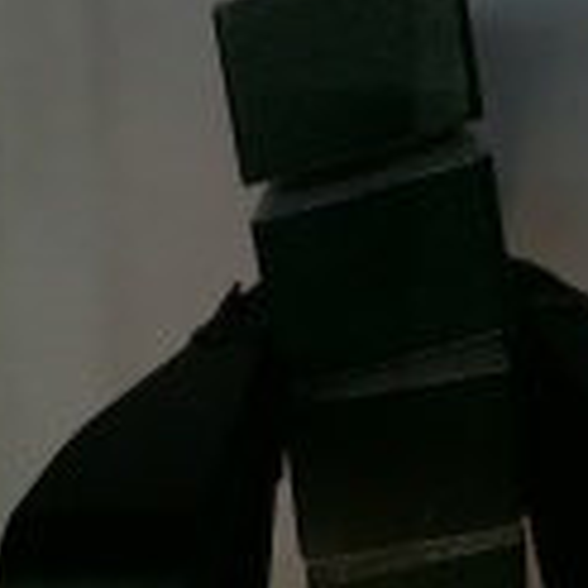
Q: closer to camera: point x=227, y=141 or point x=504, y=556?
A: point x=504, y=556
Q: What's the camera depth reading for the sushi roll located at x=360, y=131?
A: 9.8 centimetres
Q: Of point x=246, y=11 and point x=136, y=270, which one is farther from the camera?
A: point x=136, y=270
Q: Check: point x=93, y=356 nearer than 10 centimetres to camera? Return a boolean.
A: false
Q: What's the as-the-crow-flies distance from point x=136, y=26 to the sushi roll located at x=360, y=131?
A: 9.0 centimetres
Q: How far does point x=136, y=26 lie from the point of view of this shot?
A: 17.0 centimetres
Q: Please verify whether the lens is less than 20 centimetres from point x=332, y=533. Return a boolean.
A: true
